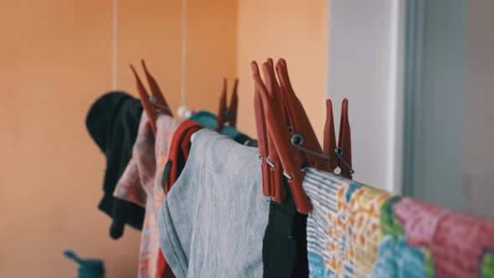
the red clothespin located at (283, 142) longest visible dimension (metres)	0.073
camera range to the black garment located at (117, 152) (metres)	0.765
